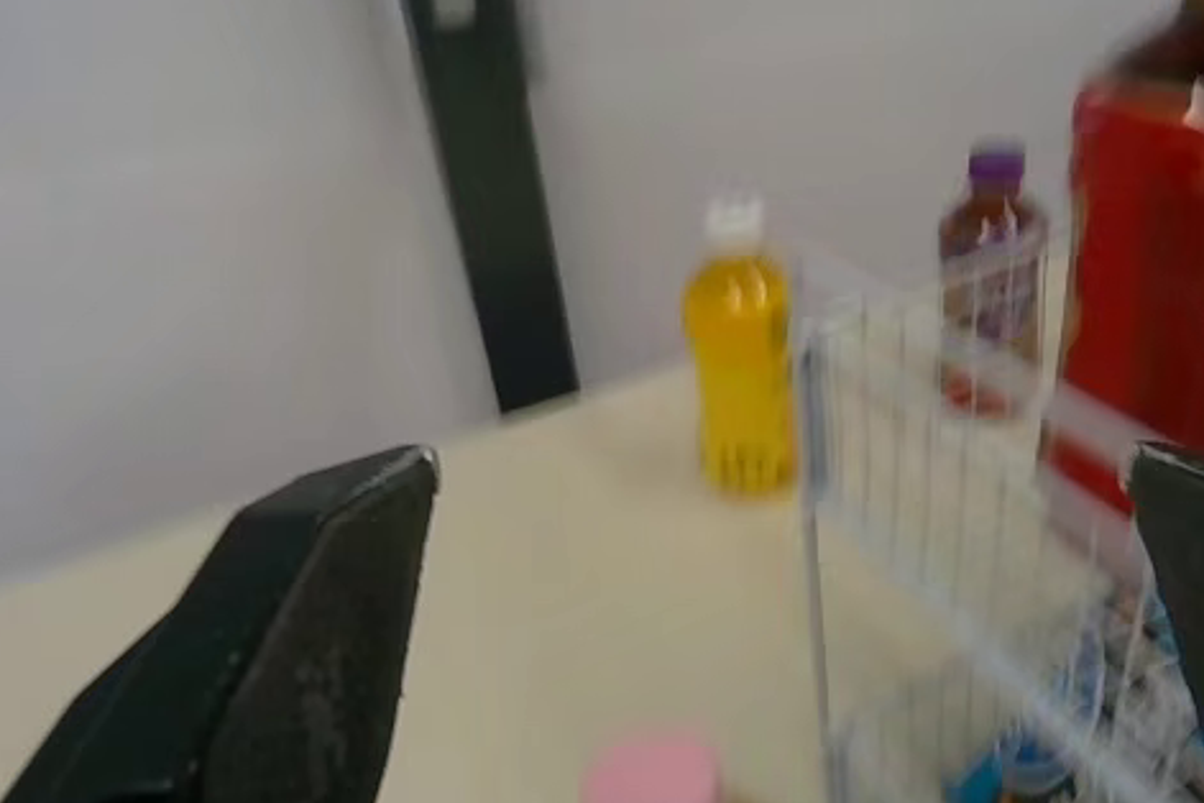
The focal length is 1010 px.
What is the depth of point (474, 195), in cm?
72.3
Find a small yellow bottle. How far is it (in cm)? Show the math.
Pixel: (742, 366)
Opposite edges: (733, 200), (742, 497)
Size in the image = √((742 − 733)² + (497 − 200)²) = 297 px
Physical size ≈ 16.1 cm
Distance = focal length × physical size / size in the image = 1010 × 16.1 / 297 = 54.8 cm
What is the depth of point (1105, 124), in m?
0.20
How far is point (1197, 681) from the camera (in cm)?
9.0
